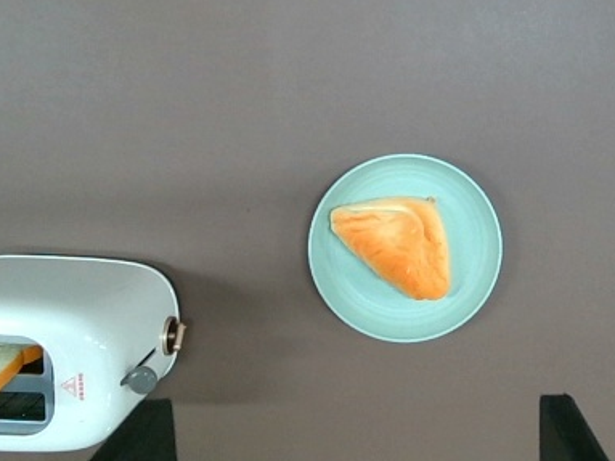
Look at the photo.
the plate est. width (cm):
20.4
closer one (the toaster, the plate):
toaster
